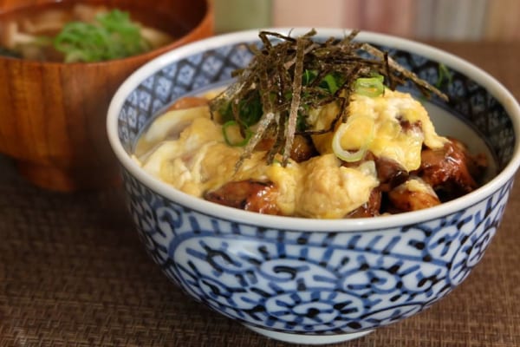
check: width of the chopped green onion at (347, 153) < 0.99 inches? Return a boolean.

True

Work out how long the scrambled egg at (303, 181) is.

4.3 inches.

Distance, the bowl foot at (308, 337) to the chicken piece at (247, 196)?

2.5 inches

